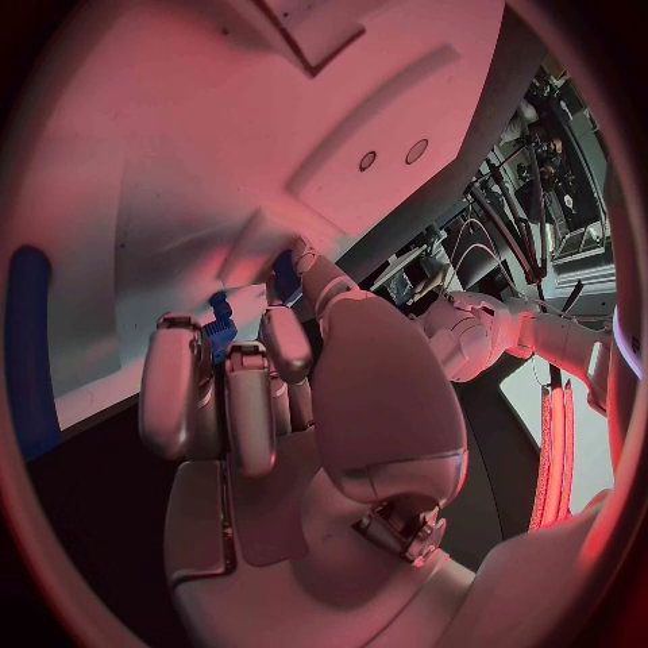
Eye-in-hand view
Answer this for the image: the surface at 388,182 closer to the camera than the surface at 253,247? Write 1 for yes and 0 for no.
0
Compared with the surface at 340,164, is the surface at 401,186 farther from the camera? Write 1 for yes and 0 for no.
1
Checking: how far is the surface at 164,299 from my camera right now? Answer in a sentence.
The surface at 164,299 appears at a camera distance of 8.4 cm.
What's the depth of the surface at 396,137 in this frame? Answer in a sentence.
The camera sees the surface at 396,137 at a depth of 7.9 cm.
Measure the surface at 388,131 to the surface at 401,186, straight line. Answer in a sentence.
Measured point to point, the surface at 388,131 and the surface at 401,186 are 8.3 cm apart.
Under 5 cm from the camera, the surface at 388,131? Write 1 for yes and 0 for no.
0
